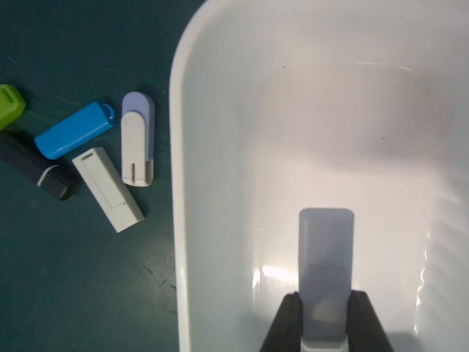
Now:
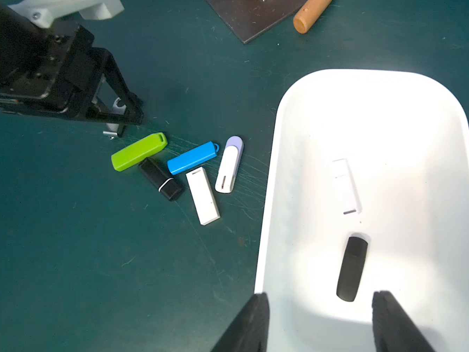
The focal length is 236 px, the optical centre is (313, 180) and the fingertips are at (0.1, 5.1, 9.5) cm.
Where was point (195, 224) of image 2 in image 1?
[109, 231]
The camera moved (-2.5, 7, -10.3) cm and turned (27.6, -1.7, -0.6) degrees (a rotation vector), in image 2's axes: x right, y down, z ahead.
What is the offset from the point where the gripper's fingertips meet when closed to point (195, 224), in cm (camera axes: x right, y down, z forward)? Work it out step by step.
Match in image 1: (109, 231)
Lens distortion: small
Without the rotation = (109, 231) rotated by (-27.6, 1.7, 0.6) degrees = (69, 369)
Parallax in y = 369 - 224 = 145 px
Pixels from centre = 369 - 180 = 189 px
Depth = (focal length * move down - pixels from centre * move ahead) / parallax = (236 * 7 - 189 * (-10.3)) / 145 = (1652 - (-1946.7)) / 145 = 3598.7 / 145 = 24.8 cm
Right of the camera ≈ -12.5 cm
Down from the camera ≈ 4.4 cm
From the fingertips = (right, down, depth) - fingertips = (-12.5, 4.4, 24.8) - (0.1, 5.1, 9.5) = (-12.6, -0.7, 15.3) cm
Between the fingers? no
